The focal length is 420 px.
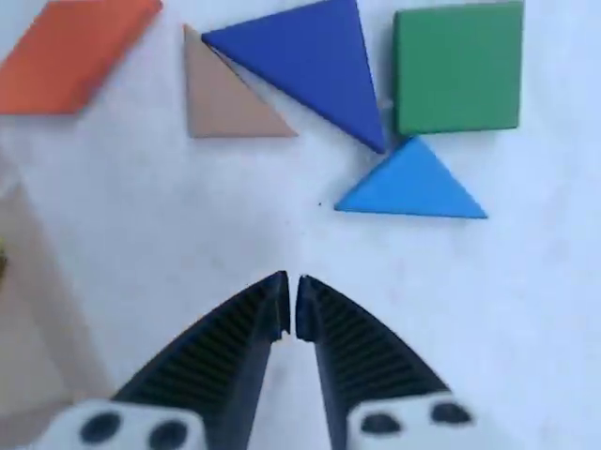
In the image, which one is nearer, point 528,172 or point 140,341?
point 528,172

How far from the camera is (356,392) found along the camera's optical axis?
0.085 m

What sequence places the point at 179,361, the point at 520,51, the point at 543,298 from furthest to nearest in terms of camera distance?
1. the point at 543,298
2. the point at 520,51
3. the point at 179,361

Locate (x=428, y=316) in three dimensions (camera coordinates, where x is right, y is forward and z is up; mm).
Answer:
(42, 149, -32)

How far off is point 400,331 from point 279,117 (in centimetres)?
8.5

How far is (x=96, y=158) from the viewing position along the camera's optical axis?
147mm

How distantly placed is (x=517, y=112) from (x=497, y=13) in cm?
2.8

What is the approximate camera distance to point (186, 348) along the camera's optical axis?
0.314 ft

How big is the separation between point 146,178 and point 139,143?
0.039 feet

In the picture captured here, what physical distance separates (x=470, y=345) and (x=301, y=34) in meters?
0.118

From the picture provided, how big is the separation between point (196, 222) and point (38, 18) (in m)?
0.079

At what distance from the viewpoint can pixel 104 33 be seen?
0.425 ft

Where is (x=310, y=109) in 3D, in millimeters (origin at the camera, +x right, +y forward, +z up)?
(0, 135, 37)

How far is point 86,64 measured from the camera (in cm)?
13.2

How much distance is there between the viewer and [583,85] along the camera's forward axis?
12.9 cm

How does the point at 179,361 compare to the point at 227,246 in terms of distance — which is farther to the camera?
the point at 227,246

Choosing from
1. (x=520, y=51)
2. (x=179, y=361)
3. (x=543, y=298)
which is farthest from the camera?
(x=543, y=298)

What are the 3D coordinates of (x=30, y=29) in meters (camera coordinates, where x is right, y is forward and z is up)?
(-0.086, 0.130, 0.061)

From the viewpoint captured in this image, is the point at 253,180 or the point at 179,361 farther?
the point at 253,180

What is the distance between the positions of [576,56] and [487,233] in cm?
5.9

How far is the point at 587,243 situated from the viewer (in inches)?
5.47

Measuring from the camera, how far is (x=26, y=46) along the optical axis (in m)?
0.132

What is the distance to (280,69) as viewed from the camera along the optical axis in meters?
0.130
